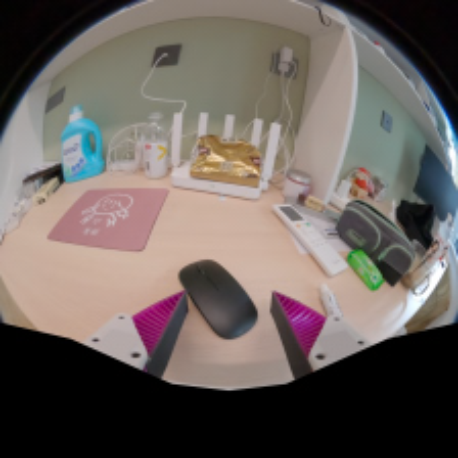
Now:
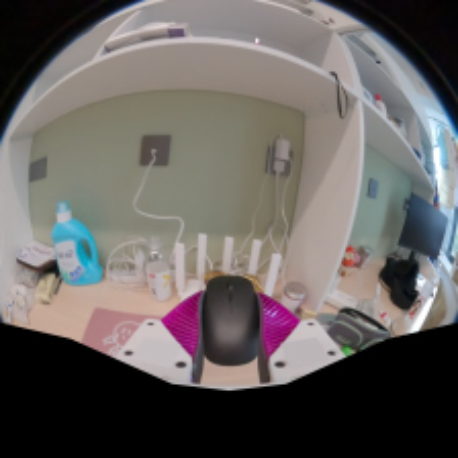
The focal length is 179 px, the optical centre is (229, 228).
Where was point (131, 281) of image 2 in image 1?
[130, 167]
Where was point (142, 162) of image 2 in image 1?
[153, 64]
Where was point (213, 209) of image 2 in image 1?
[218, 97]
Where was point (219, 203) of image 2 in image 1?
[224, 92]
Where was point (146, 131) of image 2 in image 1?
[159, 44]
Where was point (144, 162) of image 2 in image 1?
[155, 64]
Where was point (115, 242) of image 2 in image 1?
[120, 135]
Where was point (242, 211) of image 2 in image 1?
[247, 101]
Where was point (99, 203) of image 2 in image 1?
[110, 103]
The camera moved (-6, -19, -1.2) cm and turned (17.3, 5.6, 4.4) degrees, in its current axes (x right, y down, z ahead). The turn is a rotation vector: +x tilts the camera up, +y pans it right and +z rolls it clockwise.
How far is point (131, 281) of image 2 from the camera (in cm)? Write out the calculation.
Same point in image 1: (130, 167)
Lens distortion: too large to triangulate
Depth ≈ 49.7 cm
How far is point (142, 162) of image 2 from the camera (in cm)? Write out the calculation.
Same point in image 1: (153, 64)
Lens distortion: too large to triangulate
Depth ≈ 45.3 cm
